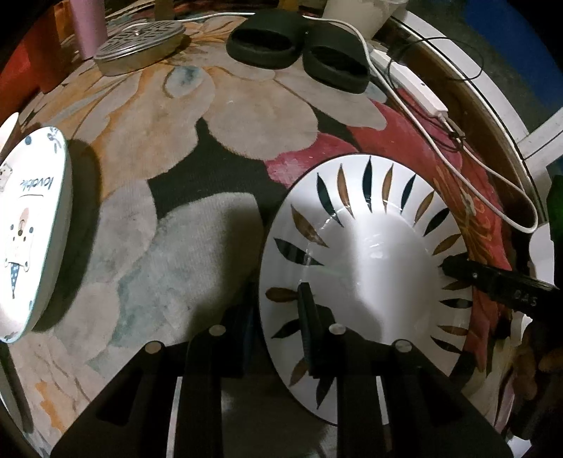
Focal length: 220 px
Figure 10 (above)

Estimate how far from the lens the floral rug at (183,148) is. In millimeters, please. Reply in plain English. The depth is 149 mm.
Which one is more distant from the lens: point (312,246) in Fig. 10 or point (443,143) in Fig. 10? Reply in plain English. Looks like point (443,143) in Fig. 10.
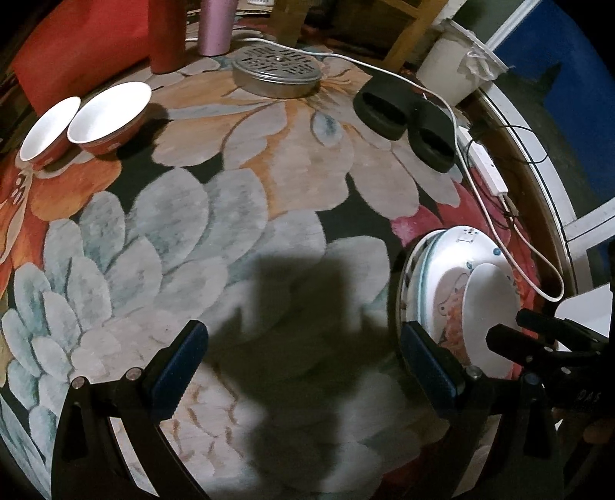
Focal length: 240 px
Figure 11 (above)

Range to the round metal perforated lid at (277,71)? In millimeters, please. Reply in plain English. I'd estimate 247 mm.
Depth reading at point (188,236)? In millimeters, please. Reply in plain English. 188 mm, roughly.
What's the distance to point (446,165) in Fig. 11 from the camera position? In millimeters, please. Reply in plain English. About 322 mm from the camera.
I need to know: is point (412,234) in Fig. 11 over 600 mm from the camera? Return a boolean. false
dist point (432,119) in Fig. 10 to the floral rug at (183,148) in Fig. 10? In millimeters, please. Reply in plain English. I get 401 mm.
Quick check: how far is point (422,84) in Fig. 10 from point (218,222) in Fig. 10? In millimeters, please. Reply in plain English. Close to 459 mm.
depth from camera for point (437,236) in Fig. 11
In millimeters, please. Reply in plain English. It's about 203 mm away.
